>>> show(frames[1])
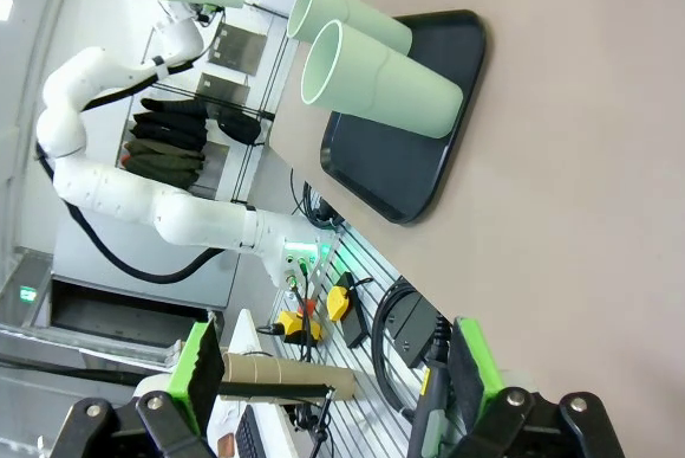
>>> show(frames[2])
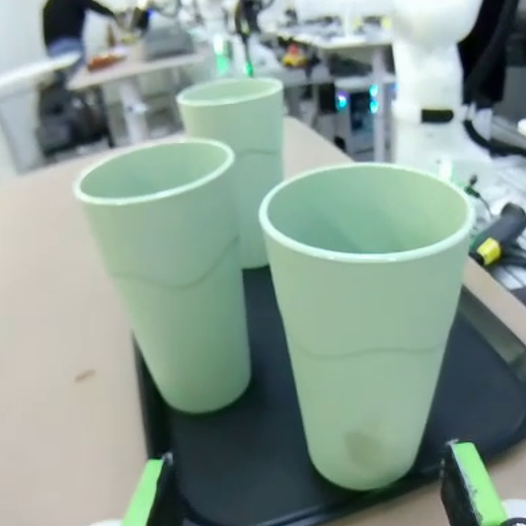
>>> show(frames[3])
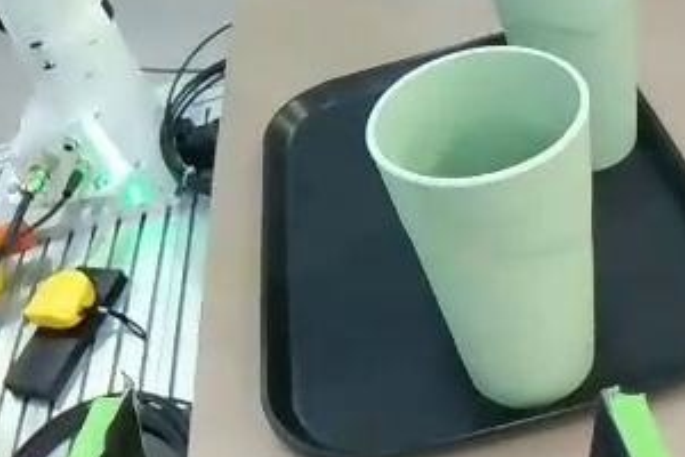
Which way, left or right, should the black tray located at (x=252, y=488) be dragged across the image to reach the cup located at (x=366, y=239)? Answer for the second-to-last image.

right

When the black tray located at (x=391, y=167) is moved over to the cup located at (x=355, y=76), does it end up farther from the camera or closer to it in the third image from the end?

closer

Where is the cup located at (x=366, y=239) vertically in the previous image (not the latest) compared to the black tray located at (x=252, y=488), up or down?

up

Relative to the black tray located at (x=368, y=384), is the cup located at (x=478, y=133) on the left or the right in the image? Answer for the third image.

right

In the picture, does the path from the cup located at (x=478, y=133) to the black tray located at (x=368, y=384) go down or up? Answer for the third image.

down

